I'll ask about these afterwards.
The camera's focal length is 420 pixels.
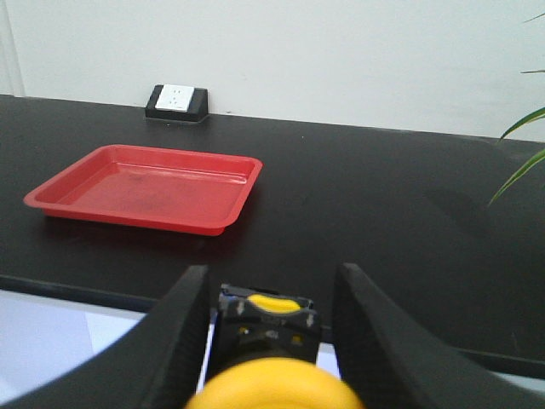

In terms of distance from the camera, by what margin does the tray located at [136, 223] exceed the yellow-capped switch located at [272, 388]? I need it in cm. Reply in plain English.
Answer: 50.8 cm, approximately.
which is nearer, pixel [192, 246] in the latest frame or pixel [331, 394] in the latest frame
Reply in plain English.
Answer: I'd say pixel [331, 394] in the latest frame.
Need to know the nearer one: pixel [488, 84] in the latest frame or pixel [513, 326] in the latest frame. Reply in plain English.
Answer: Pixel [513, 326] in the latest frame, by the look of it.
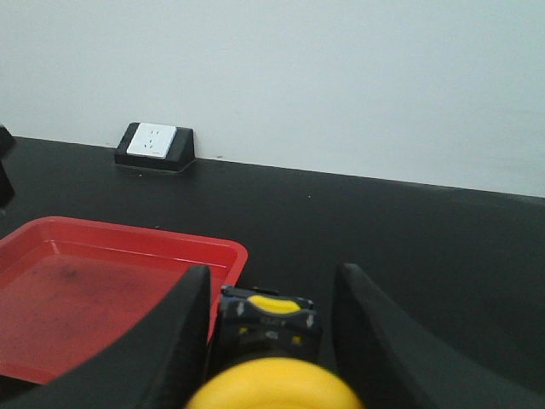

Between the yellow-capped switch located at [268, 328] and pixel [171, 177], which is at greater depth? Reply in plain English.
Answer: Farther: pixel [171, 177]
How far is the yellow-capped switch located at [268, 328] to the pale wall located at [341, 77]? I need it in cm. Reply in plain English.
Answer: roughly 77.8 cm
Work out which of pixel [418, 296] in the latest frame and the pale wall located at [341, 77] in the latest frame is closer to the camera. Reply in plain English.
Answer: Going with pixel [418, 296] in the latest frame.
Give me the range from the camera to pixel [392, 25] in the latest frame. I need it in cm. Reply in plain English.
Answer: I'd estimate 76.2 cm.
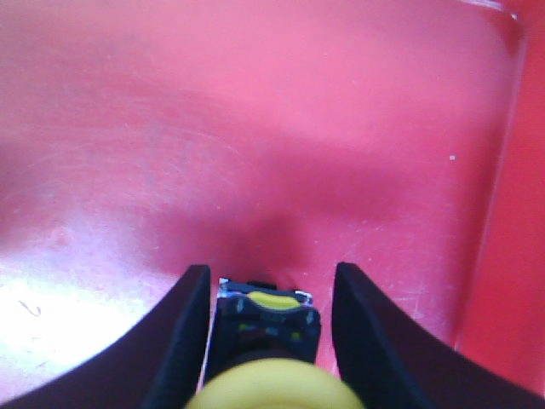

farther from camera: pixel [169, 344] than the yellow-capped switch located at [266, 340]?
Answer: no
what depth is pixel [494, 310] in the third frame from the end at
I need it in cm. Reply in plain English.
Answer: Maybe 51.1 cm.
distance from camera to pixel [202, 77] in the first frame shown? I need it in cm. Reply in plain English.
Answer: It's roughly 115.4 cm from the lens.
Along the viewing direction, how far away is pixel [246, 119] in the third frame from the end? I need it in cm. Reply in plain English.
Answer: Around 114.7 cm.
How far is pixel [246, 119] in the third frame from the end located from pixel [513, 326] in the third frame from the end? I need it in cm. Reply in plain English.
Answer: Approximately 82.3 cm.
